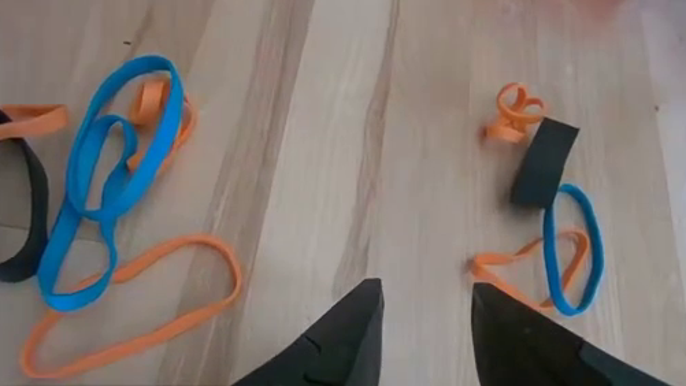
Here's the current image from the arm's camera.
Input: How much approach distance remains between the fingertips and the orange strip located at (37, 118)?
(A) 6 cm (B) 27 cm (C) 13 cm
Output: A
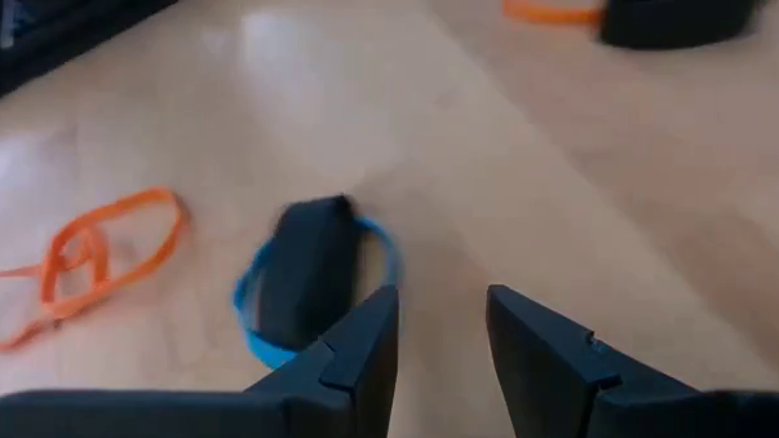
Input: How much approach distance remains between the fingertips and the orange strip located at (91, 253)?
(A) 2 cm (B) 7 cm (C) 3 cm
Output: B
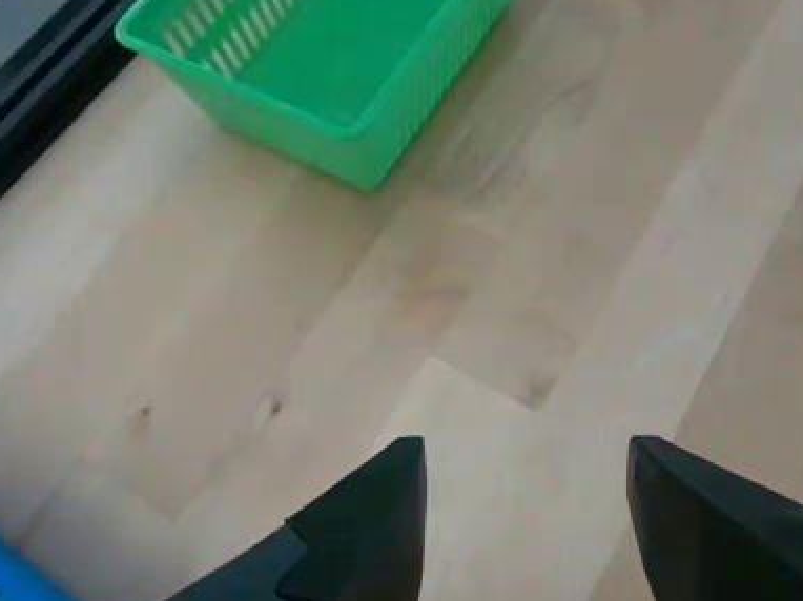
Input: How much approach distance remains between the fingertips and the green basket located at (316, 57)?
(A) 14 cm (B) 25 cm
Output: B
